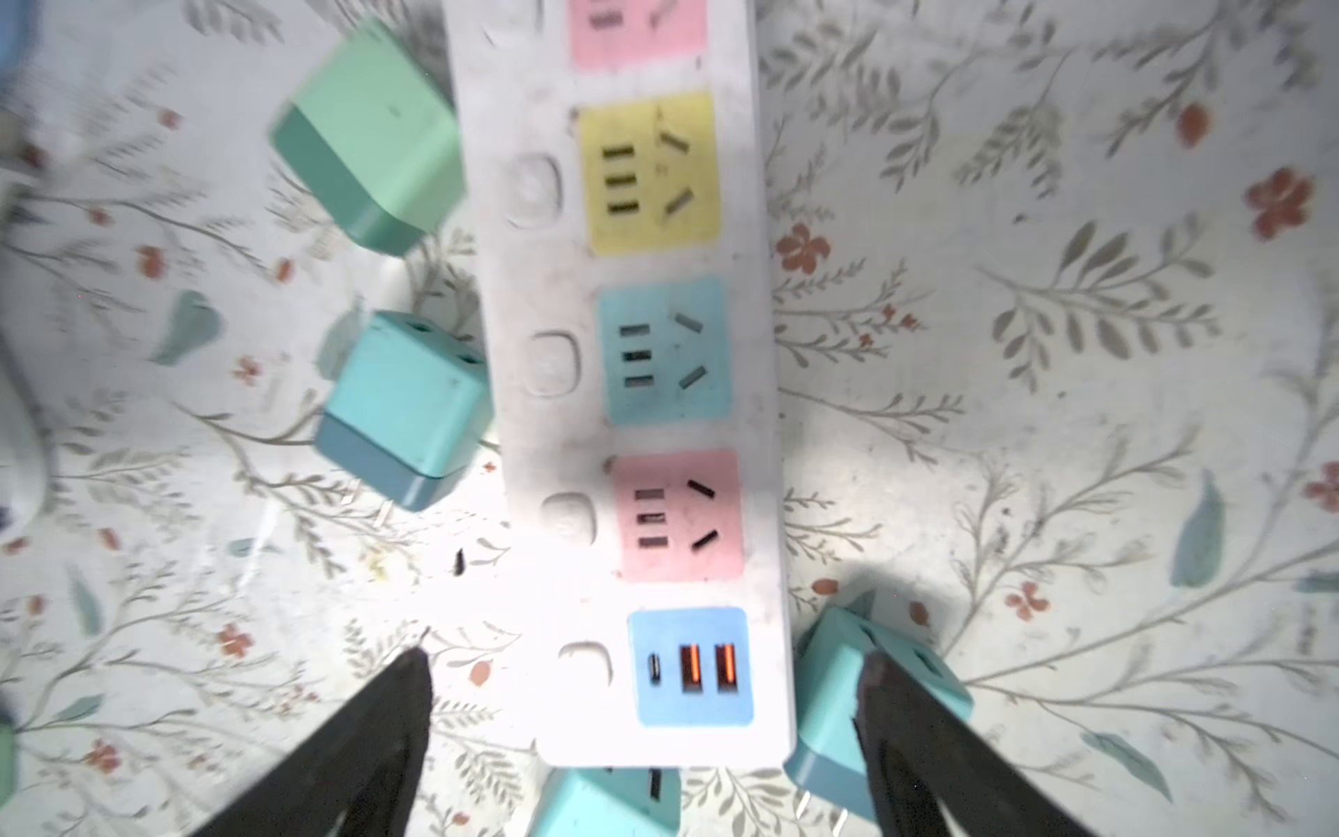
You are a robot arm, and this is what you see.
Operator: From the camera's view, would pushing the green adapter on its right side make it slide toward the white power strip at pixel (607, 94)?
Robot: No.
Operator: If this image were projected onto a thin screen and watched from behind the screen, would the teal socket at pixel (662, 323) appear to the left or right of the green adapter?
Robot: Left.
Operator: Would a line sliding down from the top of the photo reach the green adapter before the teal socket?
Robot: Yes.
